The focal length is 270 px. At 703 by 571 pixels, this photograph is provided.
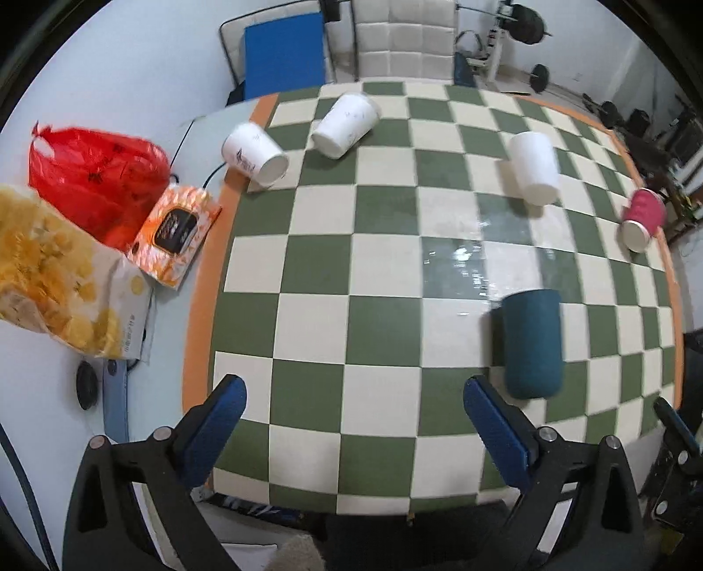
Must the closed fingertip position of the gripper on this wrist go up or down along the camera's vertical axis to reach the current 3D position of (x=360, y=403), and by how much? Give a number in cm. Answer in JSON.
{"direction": "down", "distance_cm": 7.4}

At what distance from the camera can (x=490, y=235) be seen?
0.301 meters

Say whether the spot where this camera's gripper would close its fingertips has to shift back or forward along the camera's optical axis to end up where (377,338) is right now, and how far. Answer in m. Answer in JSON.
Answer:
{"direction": "forward", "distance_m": 0.151}

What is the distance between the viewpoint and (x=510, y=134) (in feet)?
1.133

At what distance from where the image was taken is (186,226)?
289mm

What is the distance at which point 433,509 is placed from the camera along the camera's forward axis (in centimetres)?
22.3

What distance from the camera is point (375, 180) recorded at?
33.3cm

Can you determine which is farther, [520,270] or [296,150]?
[296,150]

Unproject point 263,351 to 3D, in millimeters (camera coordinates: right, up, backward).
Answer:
(-101, -60, -287)

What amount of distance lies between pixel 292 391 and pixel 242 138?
328mm

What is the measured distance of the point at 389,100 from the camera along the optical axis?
14.99 inches

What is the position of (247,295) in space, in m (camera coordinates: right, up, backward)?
(-0.128, 0.003, -0.306)

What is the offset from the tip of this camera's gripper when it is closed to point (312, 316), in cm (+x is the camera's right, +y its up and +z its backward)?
(-4.5, 1.5, -16.2)

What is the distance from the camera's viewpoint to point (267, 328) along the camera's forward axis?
11.57 inches

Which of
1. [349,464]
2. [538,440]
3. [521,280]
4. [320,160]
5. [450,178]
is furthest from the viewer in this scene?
[320,160]

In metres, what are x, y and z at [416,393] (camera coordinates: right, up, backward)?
(0.065, -0.099, -0.262)

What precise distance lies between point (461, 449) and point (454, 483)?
0.042m

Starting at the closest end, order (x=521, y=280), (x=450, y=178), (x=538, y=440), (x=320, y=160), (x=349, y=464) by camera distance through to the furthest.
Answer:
(x=538, y=440) < (x=349, y=464) < (x=521, y=280) < (x=450, y=178) < (x=320, y=160)

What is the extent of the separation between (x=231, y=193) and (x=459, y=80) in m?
1.642

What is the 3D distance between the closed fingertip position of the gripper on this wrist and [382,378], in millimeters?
150

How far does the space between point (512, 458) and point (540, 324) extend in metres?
0.191

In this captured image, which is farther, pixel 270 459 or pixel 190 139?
pixel 190 139

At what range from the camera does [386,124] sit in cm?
36.3

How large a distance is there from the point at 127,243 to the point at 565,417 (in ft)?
2.149

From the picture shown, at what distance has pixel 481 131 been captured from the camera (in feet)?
1.144

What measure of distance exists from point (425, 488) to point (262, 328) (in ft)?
0.843

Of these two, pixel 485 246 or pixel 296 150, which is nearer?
pixel 485 246
